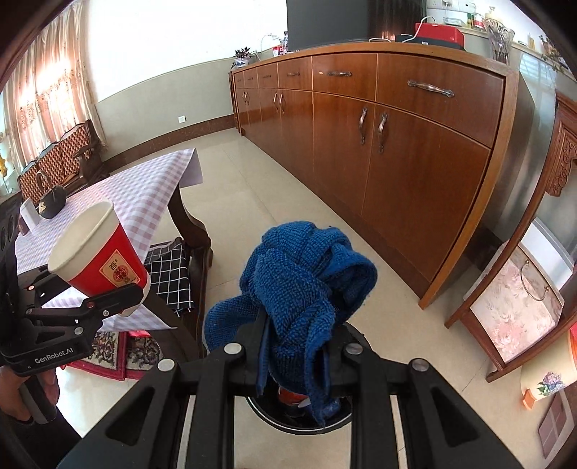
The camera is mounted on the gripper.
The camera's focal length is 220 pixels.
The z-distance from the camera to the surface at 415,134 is 46.9 cm.
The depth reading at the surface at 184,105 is 203.8 cm.
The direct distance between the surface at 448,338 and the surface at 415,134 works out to 65.1 cm.
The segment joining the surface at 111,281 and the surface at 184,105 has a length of 284.7 cm.
